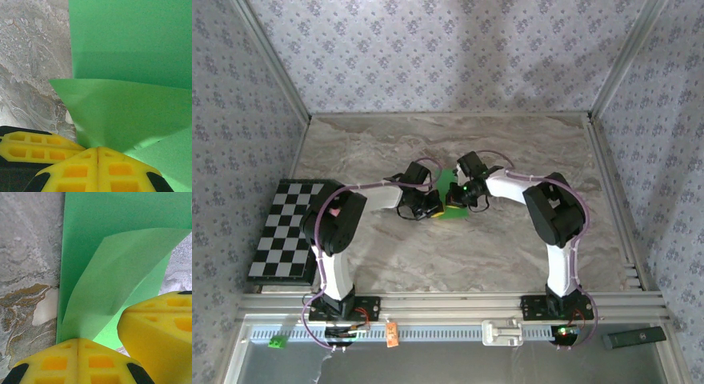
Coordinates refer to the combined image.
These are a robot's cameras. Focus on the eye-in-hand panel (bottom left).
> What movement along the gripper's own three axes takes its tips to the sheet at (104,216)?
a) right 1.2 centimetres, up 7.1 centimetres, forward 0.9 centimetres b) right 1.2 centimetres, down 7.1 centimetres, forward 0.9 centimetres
a
